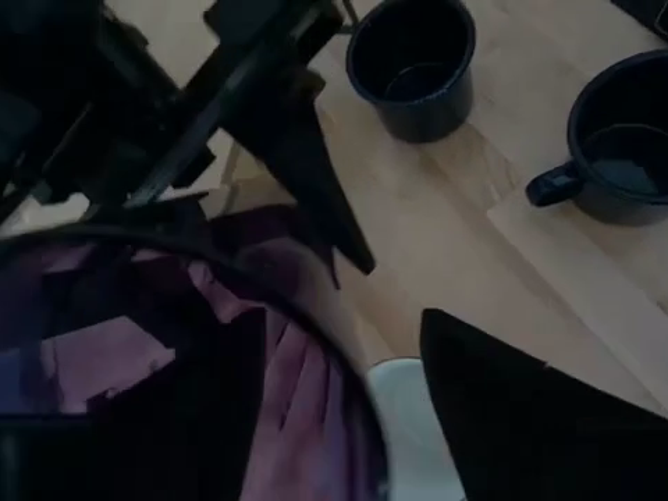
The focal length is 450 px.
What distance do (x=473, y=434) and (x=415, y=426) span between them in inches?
12.60

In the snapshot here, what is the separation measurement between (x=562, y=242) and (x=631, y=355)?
3.81 inches

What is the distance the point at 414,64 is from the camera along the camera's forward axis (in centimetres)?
43.0

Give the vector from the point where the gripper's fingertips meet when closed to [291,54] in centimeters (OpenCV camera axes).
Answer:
(-1.9, -8.5, 3.9)

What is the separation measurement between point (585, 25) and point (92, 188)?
1.403 feet

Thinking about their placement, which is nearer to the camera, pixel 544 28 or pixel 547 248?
pixel 547 248

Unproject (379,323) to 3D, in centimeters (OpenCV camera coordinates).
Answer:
(4.1, 6.7, 41.4)

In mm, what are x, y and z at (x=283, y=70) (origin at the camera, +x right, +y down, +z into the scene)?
(-17, -60, 149)

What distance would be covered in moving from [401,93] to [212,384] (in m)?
0.419

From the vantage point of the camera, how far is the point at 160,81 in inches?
6.41

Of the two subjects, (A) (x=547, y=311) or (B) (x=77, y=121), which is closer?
(B) (x=77, y=121)

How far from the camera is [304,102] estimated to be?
174 millimetres

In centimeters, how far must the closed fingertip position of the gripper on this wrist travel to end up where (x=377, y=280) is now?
31.5

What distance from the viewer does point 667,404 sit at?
1.085 ft

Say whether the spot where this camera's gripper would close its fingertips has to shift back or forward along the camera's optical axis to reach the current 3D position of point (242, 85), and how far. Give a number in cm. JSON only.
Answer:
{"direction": "forward", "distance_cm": 3.0}

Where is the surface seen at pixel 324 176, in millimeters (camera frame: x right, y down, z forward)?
(-3, -26, 160)

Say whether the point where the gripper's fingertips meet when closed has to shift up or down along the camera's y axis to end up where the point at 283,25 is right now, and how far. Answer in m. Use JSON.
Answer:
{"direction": "up", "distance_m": 0.089}

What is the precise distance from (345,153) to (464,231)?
142mm

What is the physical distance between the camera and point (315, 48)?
0.176m

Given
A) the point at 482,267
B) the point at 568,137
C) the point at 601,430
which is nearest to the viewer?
the point at 601,430

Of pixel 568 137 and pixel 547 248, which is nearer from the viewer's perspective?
pixel 568 137

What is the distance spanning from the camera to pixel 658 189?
0.359 metres

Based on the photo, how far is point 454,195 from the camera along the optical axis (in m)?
0.413

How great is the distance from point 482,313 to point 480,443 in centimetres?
32.2

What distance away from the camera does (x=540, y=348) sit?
1.197ft

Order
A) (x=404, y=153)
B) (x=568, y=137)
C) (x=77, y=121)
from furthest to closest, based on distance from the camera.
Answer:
1. (x=404, y=153)
2. (x=568, y=137)
3. (x=77, y=121)

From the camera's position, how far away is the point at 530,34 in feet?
1.370
